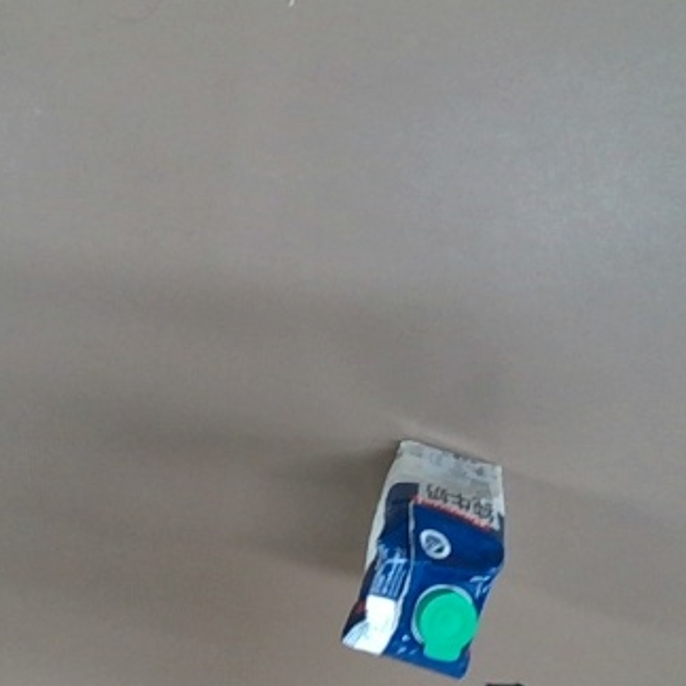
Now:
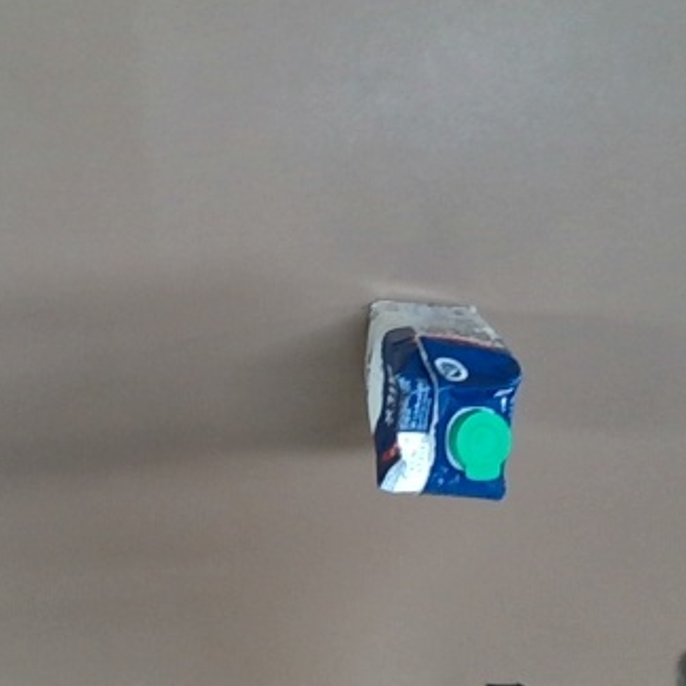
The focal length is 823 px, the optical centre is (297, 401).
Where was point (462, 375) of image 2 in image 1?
[444, 552]
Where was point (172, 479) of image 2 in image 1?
[181, 560]
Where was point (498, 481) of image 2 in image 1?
[457, 662]
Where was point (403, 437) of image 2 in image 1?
[372, 600]
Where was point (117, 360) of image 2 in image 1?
[154, 439]
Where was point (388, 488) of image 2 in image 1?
[350, 643]
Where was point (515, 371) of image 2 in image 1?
[498, 559]
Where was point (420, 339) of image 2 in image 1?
[415, 506]
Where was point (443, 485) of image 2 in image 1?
[403, 653]
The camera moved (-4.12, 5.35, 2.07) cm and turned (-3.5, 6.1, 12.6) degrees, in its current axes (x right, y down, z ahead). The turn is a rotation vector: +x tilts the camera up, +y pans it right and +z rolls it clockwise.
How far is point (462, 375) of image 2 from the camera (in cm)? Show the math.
Match in image 1: (444, 552)
Lens distortion: small
With the camera's turn undone = (444, 552) rotated by (3.5, -6.1, -12.6) degrees = (378, 474)
Parallax in y = 474 - 375 = 99 px
Pixels from centre = 474 - 401 = 73 px
Depth = (focal length * move down - pixels from centre * move ahead) / parallax = (823 * 5.35 - 73 * 2.07) / 99 = (4403.05 - 151.11) / 99 = 4251.94 / 99 = 42.9 cm
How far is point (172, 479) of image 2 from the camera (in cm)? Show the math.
Match in image 1: (181, 560)
Lens distortion: small
With the camera's turn undone = (181, 560) rotated by (3.5, -6.1, -12.6) degrees = (125, 542)
Parallax in y = 542 - 479 = 63 px
Pixels from centre = 542 - 401 = 141 px
Depth = (focal length * move down - pixels from centre * move ahead) / parallax = (823 * 5.35 - 141 * 2.07) / 63 = (4403.05 - 291.87) / 63 = 4111.18 / 63 = 65.3 cm
